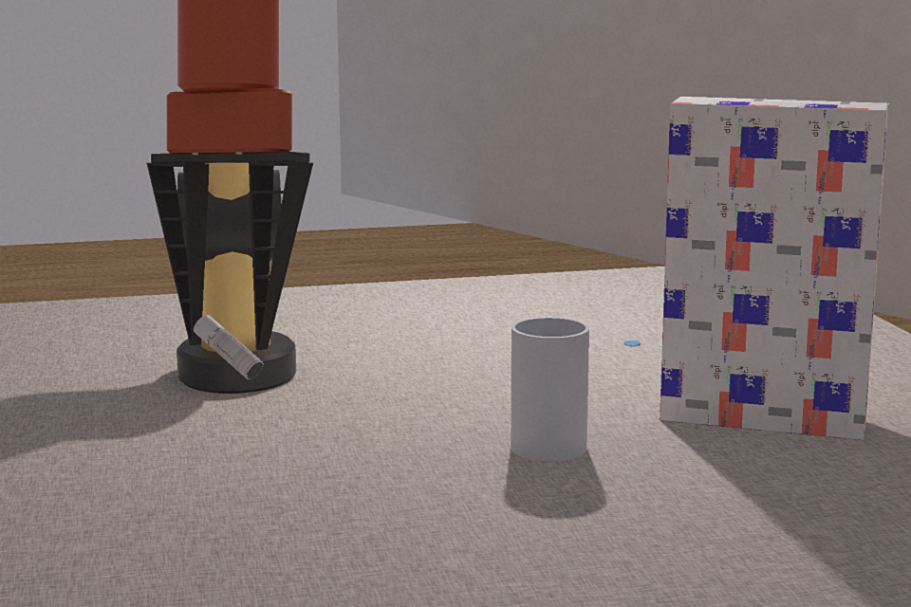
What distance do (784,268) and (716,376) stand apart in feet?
0.383

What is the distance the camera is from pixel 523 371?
124.9cm

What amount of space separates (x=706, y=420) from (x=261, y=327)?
22.27 inches

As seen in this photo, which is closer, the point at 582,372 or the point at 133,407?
the point at 582,372

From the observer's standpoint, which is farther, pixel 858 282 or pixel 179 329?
pixel 179 329

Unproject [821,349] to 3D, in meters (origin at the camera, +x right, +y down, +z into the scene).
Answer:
(0.322, 0.041, 1.298)

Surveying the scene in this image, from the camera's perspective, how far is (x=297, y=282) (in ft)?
16.475

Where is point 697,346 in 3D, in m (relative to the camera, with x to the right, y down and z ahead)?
(0.218, 0.039, 1.331)

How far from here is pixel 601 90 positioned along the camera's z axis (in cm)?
533.5

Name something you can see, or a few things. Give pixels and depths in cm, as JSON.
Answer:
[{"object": "box", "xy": [771, 263], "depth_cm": 129.3}, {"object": "mug", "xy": [549, 388], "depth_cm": 124.2}]

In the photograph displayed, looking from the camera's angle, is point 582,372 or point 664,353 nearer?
point 582,372

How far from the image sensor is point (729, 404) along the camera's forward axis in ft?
4.381

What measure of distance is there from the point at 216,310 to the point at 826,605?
2.268 ft

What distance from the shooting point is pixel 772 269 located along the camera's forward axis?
1294 mm

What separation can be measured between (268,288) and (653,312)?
0.904 m

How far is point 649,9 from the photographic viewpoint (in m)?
5.099

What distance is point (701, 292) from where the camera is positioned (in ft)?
4.324

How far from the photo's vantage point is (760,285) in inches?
51.19
